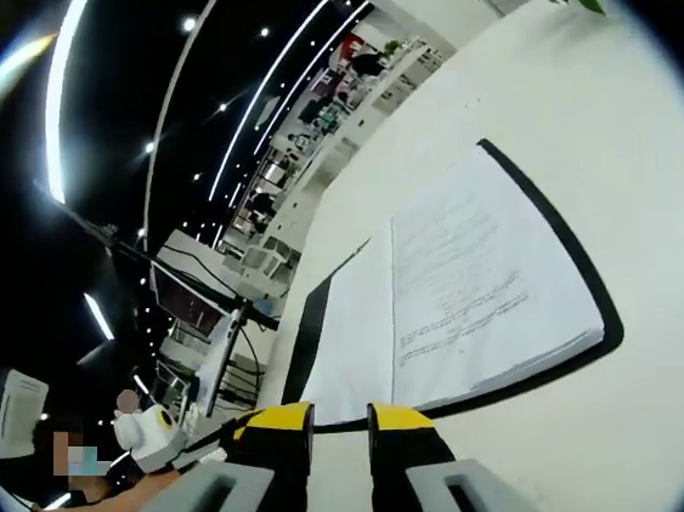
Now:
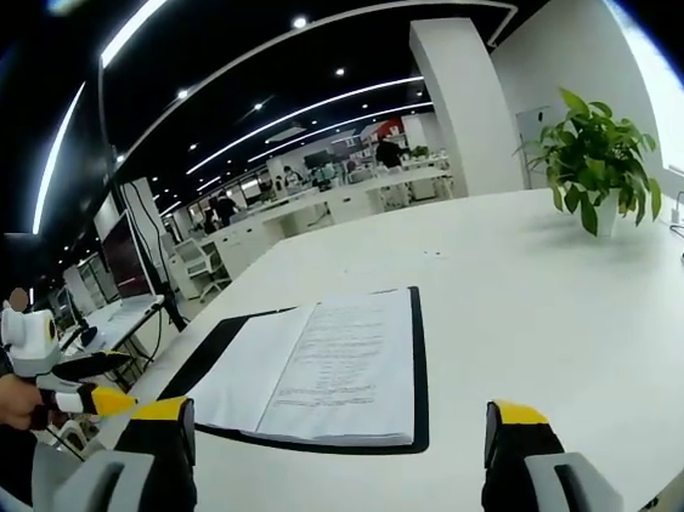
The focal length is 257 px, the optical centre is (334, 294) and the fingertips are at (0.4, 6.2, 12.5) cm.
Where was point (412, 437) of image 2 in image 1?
[602, 328]
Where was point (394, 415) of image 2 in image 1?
[564, 303]
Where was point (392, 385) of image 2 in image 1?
[537, 261]
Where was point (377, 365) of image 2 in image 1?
[502, 246]
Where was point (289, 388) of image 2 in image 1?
[410, 333]
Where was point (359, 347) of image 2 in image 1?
[464, 238]
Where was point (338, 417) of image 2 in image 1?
[490, 343]
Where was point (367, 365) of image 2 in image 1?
[490, 253]
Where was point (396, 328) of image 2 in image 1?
[494, 190]
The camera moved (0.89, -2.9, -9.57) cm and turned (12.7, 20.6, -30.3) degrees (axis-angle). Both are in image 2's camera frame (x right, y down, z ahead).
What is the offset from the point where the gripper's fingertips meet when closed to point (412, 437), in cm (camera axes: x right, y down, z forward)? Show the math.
In image 1: (602, 328)
Lens distortion: too large to triangulate
Depth ≈ 21.0 cm
Right of the camera ≈ 7.4 cm
Down from the camera ≈ 13.7 cm
From the fingertips = (right, down, depth) - fingertips = (7.4, 13.7, 21.0) - (0.4, 6.2, 12.5) = (7.0, 7.5, 8.5) cm
Between the fingers? no
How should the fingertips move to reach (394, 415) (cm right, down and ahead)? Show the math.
In image 1: (564, 303)
Lens distortion: too large to triangulate
Depth ≈ 23.7 cm
Right of the camera ≈ 6.1 cm
Down from the camera ≈ 12.4 cm
From the fingertips = (right, down, depth) - fingertips = (6.1, 12.4, 23.7) - (0.4, 6.2, 12.5) = (5.7, 6.2, 11.2) cm
Between the fingers? no
